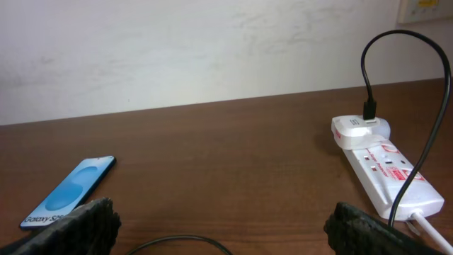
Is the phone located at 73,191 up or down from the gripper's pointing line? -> down
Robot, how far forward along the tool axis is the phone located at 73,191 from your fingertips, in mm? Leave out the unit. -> 225
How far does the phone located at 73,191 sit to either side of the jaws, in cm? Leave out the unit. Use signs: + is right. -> -25
